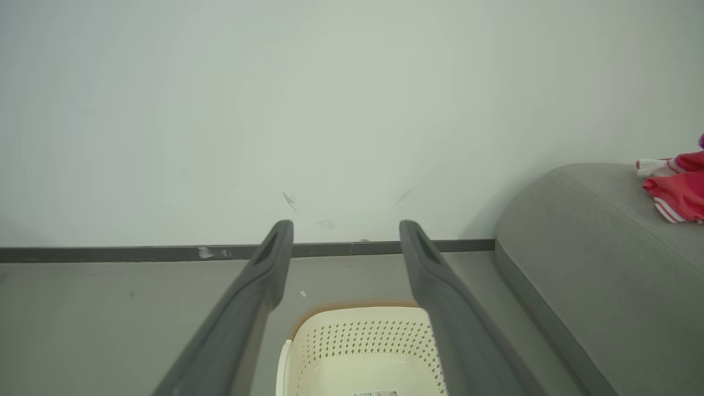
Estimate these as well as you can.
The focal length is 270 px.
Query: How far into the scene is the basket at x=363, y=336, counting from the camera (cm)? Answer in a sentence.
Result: It's about 46.2 centimetres away.
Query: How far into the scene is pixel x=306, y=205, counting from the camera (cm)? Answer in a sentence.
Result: It's about 58.6 centimetres away.
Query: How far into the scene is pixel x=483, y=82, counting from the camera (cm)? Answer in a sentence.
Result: It's about 47.3 centimetres away.
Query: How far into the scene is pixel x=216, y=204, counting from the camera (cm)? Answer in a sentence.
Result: It's about 54.8 centimetres away.
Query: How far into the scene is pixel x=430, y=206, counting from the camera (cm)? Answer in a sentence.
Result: It's about 64.5 centimetres away.
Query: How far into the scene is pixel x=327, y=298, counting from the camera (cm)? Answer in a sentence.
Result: It's about 58.4 centimetres away.
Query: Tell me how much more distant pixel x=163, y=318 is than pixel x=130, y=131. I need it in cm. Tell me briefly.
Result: 7.3 centimetres behind.
